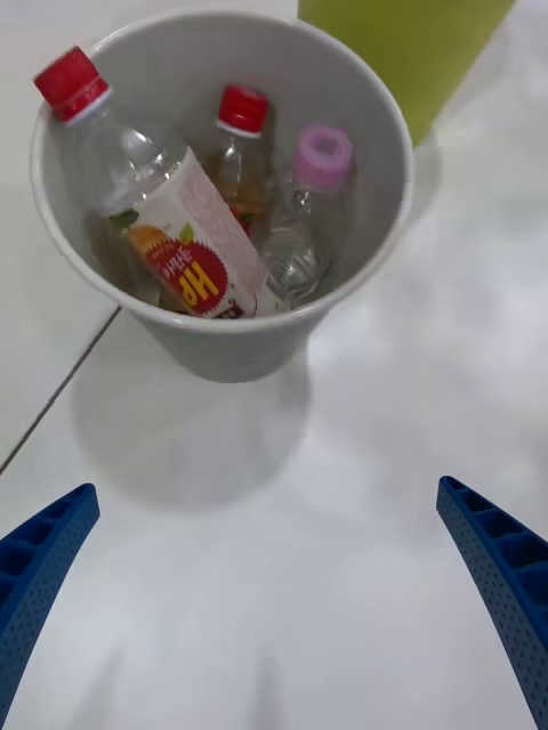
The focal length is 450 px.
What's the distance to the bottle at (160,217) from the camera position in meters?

Somewhere near 0.25 m.

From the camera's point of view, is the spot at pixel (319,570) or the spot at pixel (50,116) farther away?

The spot at pixel (319,570) is deeper.

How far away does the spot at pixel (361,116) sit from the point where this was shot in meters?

About 0.28 m.

